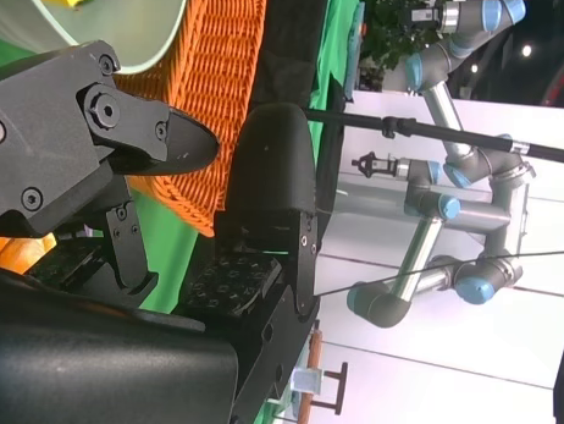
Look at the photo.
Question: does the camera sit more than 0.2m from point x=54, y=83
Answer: nope

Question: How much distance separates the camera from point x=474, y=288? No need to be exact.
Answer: 1.7m

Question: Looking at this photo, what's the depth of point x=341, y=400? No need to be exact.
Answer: 1.1m

